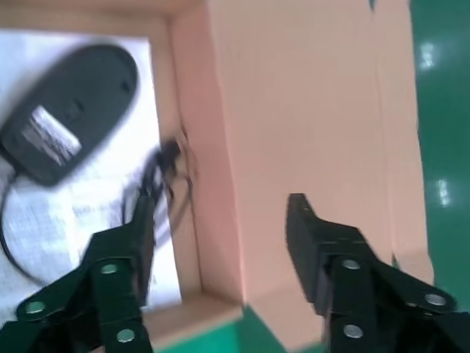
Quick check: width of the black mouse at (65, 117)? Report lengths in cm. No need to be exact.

6 cm

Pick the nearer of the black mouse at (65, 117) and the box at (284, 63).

the black mouse

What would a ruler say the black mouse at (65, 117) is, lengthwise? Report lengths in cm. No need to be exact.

12 cm

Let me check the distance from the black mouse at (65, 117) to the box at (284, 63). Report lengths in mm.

173 mm

